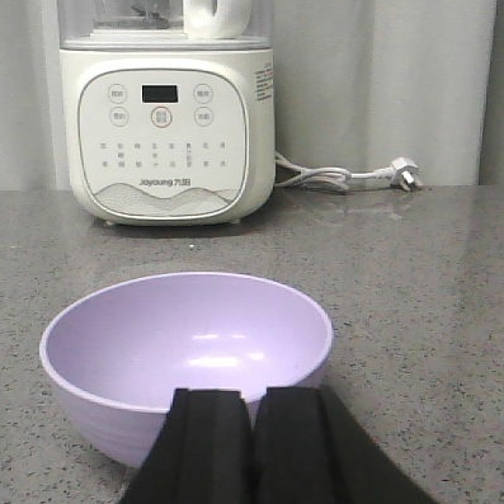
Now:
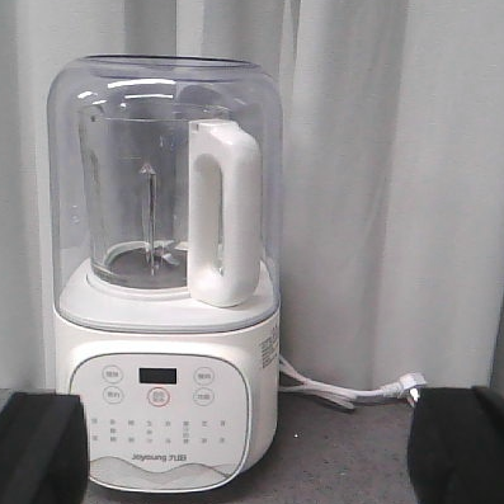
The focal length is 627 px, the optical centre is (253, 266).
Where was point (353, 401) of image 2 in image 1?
[348, 181]
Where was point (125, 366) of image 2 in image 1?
[128, 84]
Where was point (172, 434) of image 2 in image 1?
[175, 157]
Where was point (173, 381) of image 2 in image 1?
[174, 99]
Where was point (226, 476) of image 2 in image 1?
[228, 202]
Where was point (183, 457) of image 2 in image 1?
[187, 181]
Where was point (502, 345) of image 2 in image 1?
[489, 133]
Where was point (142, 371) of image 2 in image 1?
[145, 89]
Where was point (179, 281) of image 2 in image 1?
[176, 27]
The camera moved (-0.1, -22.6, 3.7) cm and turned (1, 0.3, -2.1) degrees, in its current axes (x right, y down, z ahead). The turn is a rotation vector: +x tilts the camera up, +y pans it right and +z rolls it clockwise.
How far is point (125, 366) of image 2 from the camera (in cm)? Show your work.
Match in image 1: (128, 84)
Lens distortion: small
Without the rotation = (128, 84) rotated by (-1, -0.3, 2.1) degrees = (132, 91)
Disparity in y = 91 − 366 = -275 px
Pixels from centre = 91 − 266 = -175 px
Depth = (focal length × move down − pixels from centre × move ahead) ÷ disparity = (627 × (-22.6) − (-175) × 3.7) ÷ (-275) = (-14170.2 − (-647.5)) ÷ (-275) = -13522.7 ÷ (-275) = 49.2 cm
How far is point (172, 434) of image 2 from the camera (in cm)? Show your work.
Match in image 1: (175, 157)
Lens distortion: small
Without the rotation = (175, 157) rotated by (-1, -0.3, 2.1) degrees = (176, 165)
Disparity in y = 165 − 434 = -269 px
Pixels from centre = 165 − 266 = -101 px
Depth = (focal length × move down − pixels from centre × move ahead) ÷ disparity = (627 × (-22.6) − (-101) × 3.7) ÷ (-269) = (-14170.2 − (-373.7)) ÷ (-269) = -13796.5 ÷ (-269) = 51.3 cm
